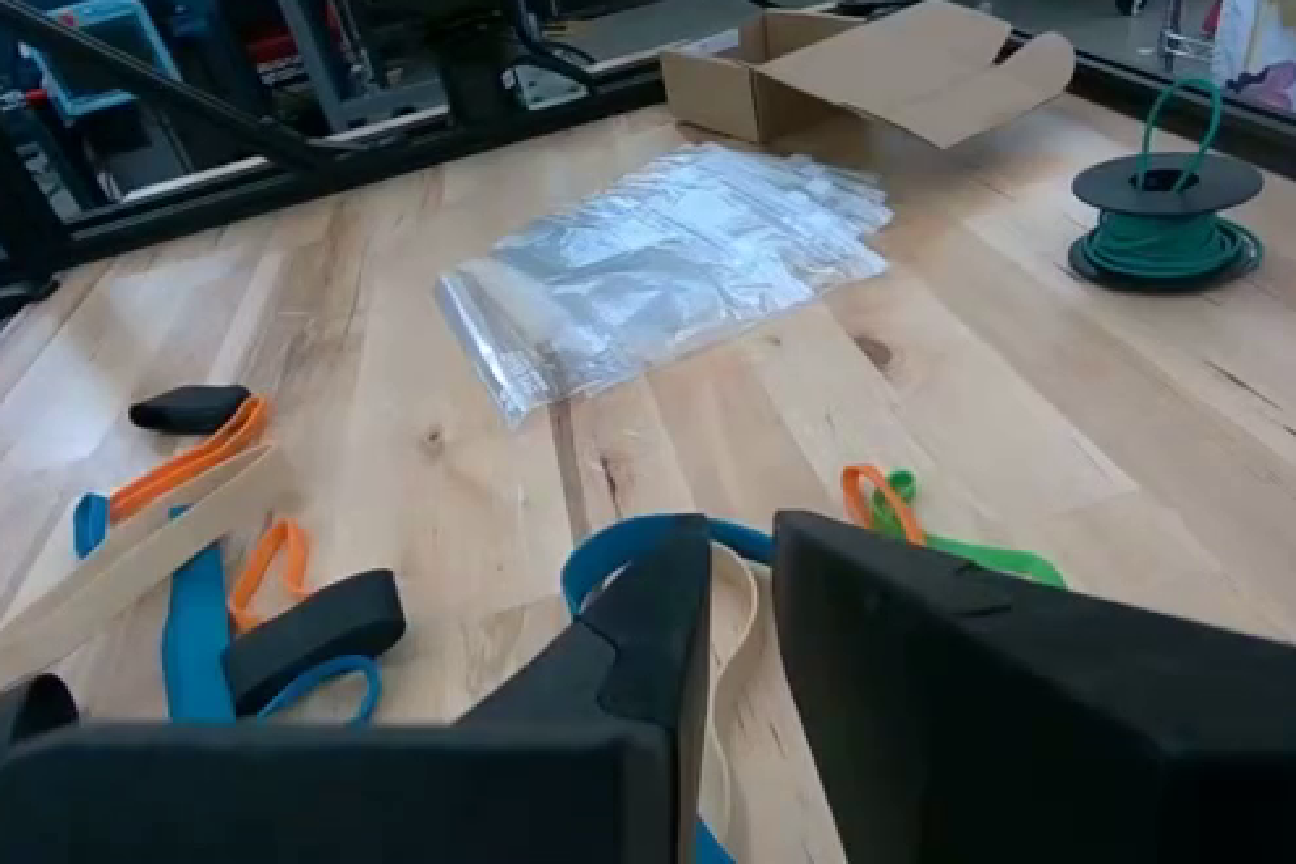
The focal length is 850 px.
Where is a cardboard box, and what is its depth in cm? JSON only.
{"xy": [901, 66], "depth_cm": 51.5}
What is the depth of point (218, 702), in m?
0.252
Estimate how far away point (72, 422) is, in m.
0.442
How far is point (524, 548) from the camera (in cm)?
29.5
